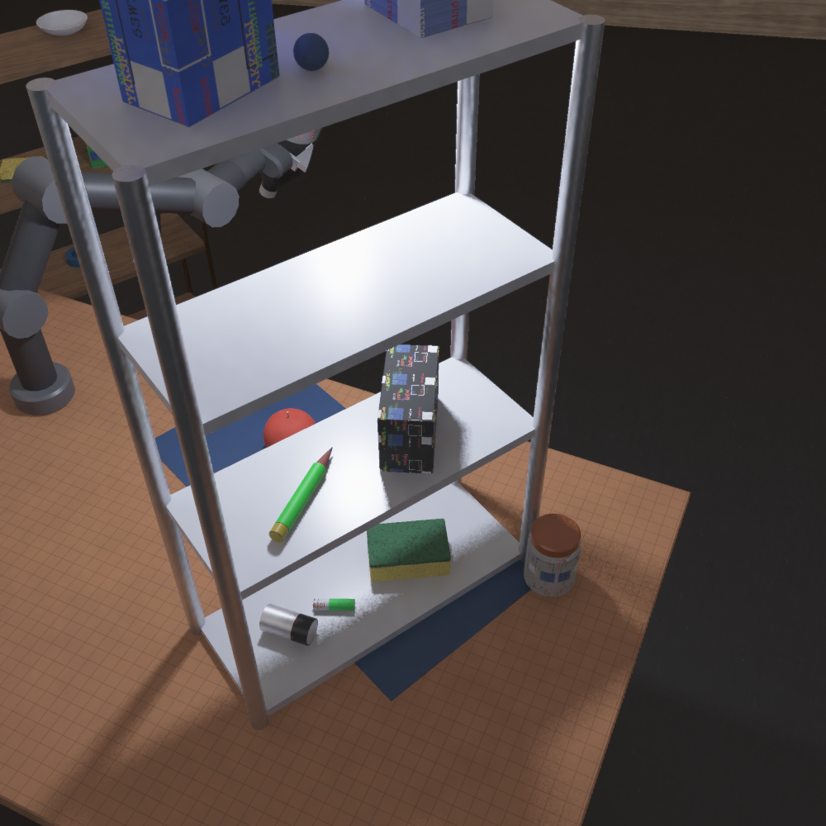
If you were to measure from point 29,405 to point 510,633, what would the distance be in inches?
30.67

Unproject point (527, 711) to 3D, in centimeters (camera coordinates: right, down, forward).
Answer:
(12.9, 33.7, 108.8)

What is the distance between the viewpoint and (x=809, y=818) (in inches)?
63.39

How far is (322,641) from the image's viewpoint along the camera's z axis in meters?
1.139

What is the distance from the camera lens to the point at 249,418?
1.427 m

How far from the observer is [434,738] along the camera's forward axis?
106.5cm

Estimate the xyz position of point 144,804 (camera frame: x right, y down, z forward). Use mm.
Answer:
(-282, 413, 1014)

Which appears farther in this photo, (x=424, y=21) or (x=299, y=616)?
(x=299, y=616)

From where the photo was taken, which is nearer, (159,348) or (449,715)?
(159,348)

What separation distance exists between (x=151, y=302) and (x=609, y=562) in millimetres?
769

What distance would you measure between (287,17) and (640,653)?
1.425 metres

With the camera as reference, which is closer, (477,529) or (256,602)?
(256,602)

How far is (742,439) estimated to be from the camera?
2240mm

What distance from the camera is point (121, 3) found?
605mm

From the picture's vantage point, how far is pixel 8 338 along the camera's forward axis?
53.25 inches

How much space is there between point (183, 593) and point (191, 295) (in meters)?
1.648

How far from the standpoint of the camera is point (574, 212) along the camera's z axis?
0.872 m

